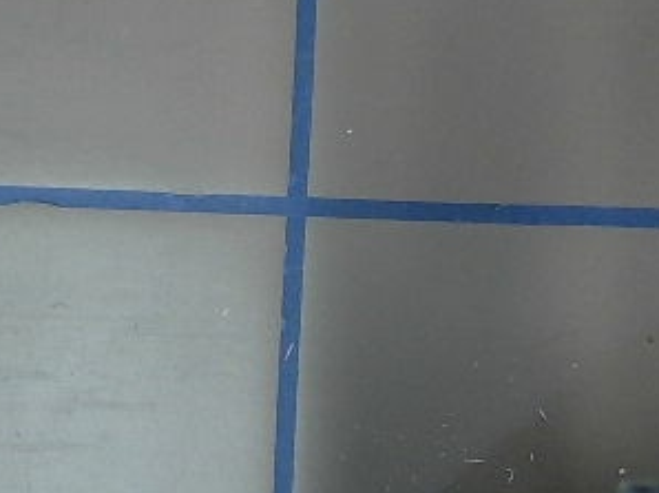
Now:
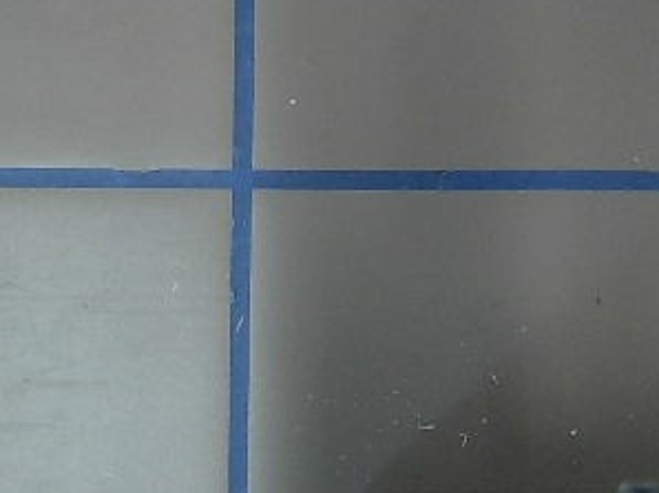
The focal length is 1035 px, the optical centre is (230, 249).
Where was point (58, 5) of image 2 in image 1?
[120, 30]
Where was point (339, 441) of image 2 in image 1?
[385, 472]
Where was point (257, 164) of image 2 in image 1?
[312, 192]
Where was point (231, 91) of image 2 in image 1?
[288, 119]
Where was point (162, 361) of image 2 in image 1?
[210, 385]
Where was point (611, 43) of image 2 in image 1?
out of view
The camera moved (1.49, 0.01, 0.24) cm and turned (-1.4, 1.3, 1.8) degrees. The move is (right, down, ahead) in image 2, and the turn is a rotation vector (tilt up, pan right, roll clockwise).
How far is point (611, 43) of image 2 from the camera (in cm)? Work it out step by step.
In image 1: out of view, so can't triangulate
Estimated depth ≈ 50.3 cm
